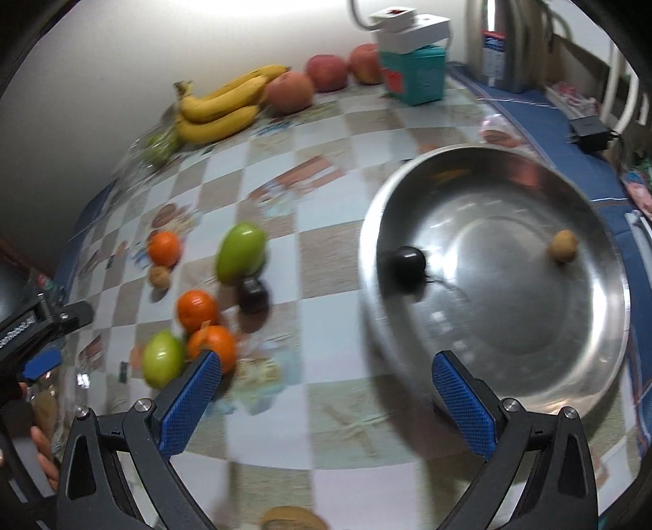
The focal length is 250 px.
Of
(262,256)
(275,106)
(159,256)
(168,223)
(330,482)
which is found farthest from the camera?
(275,106)

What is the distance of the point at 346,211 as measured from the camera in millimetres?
209

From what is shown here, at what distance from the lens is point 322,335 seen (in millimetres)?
170

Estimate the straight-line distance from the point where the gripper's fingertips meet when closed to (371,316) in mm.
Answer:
31

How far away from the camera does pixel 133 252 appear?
0.278m

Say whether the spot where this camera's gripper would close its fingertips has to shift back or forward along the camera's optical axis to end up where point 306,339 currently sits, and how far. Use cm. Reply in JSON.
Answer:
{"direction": "forward", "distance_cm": 4.2}

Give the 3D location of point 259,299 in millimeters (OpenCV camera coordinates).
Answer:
(-46, 13, 174)

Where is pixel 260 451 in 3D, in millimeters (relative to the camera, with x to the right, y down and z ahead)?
(-46, 121, 143)

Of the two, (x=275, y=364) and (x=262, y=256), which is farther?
(x=262, y=256)

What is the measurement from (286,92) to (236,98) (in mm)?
82

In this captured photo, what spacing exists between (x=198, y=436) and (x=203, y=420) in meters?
0.016

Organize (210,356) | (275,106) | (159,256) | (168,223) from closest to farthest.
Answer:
1. (210,356)
2. (159,256)
3. (168,223)
4. (275,106)

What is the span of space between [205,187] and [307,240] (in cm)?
18.3

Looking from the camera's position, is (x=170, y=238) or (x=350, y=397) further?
(x=170, y=238)

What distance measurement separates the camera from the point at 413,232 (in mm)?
181

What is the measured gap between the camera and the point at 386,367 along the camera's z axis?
0.151 metres

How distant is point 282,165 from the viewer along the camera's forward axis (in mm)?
257

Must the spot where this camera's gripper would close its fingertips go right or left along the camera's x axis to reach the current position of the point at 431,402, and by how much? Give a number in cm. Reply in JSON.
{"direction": "right", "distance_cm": 5.4}

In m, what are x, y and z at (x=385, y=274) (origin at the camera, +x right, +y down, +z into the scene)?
(0.038, -0.003, 0.154)

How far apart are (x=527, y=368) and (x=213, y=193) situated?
355mm

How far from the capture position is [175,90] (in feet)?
1.122

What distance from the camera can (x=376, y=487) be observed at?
0.115 m

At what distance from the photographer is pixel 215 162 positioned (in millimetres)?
302

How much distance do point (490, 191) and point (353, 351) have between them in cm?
18.5

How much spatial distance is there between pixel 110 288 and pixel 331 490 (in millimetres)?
373

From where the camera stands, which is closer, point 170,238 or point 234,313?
point 234,313

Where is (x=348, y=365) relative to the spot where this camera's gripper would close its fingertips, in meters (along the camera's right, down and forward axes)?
(0.014, 0.019, 0.028)
